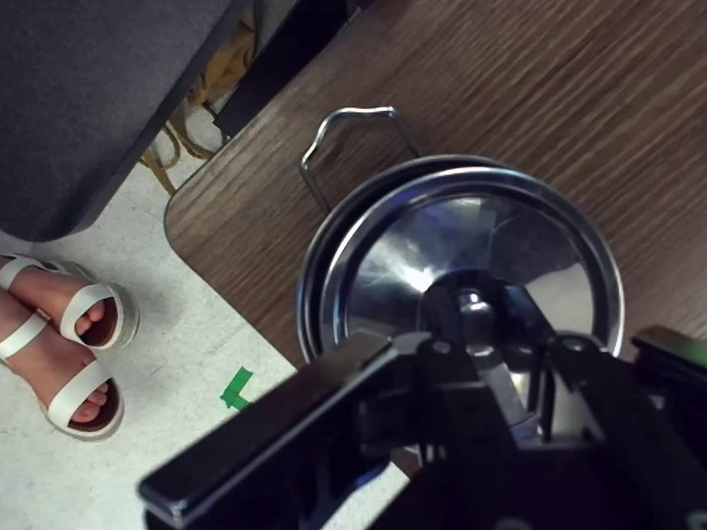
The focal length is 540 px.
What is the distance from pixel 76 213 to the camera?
0.626 feet

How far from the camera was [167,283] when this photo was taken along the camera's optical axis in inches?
36.04

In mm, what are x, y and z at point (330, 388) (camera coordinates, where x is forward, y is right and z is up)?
(111, -5, -25)

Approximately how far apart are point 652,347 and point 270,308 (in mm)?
130

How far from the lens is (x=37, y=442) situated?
0.980 meters

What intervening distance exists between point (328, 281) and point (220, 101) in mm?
740

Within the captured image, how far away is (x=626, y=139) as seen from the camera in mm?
190

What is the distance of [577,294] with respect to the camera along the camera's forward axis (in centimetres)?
18.1

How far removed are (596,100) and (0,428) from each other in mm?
1098

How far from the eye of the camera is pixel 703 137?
189 millimetres

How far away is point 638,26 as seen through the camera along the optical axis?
7.13 inches

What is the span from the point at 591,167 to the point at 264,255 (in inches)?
4.88

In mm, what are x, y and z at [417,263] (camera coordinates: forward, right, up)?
(177, 21, 0)

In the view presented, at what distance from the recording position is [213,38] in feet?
0.591

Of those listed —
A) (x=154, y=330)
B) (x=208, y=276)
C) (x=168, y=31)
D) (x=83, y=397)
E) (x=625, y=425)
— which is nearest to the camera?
(x=625, y=425)

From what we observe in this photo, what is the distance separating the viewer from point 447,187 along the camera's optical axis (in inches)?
6.71

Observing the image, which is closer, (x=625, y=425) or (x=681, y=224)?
(x=625, y=425)

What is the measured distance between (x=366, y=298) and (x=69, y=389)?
0.746 m

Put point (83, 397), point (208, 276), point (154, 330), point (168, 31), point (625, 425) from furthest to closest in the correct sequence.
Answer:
point (154, 330) > point (83, 397) > point (208, 276) > point (168, 31) > point (625, 425)

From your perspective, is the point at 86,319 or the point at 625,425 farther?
the point at 86,319

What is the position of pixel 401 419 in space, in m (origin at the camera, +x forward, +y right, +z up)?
(0.121, 0.011, -0.035)

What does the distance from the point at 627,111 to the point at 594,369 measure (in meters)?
0.119

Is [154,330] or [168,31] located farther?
[154,330]
